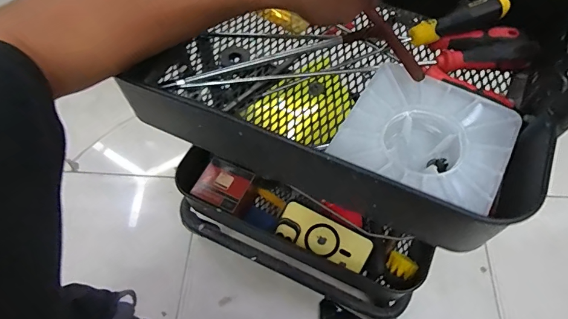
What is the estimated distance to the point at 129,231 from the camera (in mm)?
800

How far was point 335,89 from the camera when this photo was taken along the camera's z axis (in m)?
0.45

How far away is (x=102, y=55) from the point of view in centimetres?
32.1

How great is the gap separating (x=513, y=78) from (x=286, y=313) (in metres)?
0.54

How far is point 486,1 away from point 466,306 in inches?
22.65

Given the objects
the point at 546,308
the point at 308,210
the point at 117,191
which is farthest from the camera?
the point at 117,191

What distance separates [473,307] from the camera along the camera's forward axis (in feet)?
2.43

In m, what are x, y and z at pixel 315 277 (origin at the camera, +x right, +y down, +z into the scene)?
(0.052, 0.196, 0.636)

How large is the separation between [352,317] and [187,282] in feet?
1.06

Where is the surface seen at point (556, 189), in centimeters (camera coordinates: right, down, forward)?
(57.3, 6.3, 80.4)

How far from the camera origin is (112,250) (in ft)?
2.56

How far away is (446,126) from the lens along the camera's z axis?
0.38 meters

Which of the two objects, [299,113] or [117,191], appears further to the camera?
[117,191]

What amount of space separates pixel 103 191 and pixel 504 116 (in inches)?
31.70

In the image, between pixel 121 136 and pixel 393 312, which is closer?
pixel 393 312

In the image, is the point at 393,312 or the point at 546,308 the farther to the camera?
the point at 546,308

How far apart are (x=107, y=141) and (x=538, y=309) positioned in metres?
0.99

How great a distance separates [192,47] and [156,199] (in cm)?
45.4

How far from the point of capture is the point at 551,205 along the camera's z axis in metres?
0.78

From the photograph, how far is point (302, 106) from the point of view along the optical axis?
1.435ft

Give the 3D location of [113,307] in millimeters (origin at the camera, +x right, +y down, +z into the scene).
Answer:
(-216, 187, 483)

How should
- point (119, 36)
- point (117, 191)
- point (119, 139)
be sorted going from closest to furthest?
point (119, 36) → point (117, 191) → point (119, 139)

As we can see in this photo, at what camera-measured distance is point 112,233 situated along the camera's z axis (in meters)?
0.80
